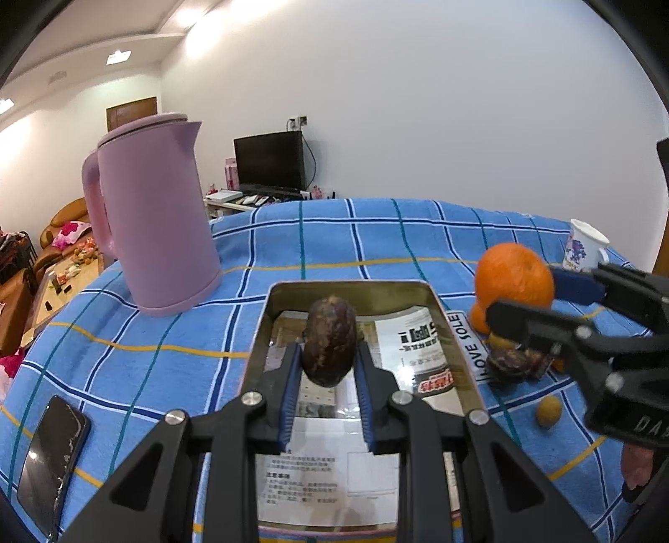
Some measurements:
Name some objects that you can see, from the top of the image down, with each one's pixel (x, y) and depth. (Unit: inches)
1. black television: [275, 160], 67.4 in
2. pink electric kettle: [141, 187], 7.7 in

